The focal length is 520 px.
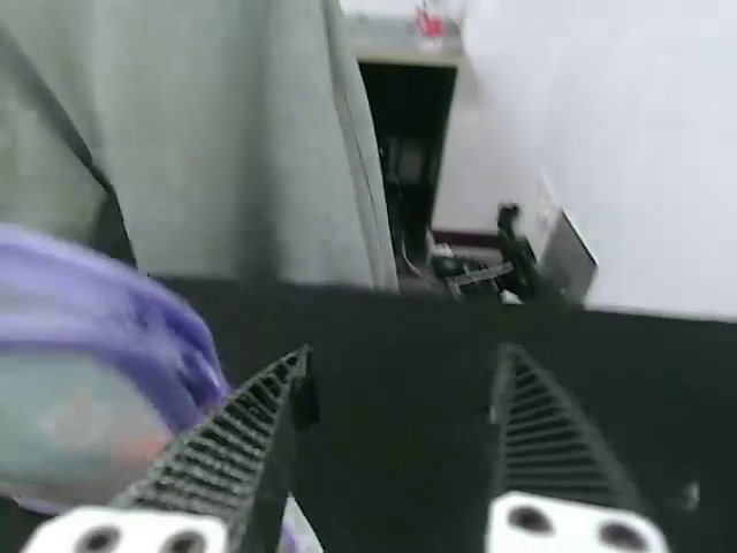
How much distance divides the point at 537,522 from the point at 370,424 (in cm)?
22.8

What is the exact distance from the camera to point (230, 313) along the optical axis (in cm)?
36.3

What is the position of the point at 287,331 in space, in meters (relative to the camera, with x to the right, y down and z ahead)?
(-0.050, 0.042, 0.350)

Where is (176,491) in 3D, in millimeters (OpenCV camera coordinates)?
(-29, 35, 83)

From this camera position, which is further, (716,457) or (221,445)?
(716,457)

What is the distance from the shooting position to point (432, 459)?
27.9 cm

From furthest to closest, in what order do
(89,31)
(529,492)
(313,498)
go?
(89,31), (313,498), (529,492)

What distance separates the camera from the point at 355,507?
0.852 feet

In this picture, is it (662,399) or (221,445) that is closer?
(221,445)

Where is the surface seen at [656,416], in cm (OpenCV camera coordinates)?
(16.9, 8.5, 30.1)

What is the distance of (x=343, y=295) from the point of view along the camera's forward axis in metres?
0.376

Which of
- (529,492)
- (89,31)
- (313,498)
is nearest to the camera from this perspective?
(529,492)

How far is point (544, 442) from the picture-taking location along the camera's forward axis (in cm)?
9.0

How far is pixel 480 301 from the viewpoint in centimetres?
37.2

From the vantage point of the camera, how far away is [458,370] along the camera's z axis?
32.5 centimetres

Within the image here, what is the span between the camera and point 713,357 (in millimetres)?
334

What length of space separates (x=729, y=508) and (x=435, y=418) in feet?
0.493

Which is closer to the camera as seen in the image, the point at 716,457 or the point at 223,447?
the point at 223,447

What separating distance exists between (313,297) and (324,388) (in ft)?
0.262

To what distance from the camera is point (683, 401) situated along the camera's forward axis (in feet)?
1.011

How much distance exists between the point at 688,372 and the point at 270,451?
12.55 inches

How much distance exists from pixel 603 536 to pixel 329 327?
28.4 centimetres

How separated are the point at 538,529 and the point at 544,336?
0.947 feet
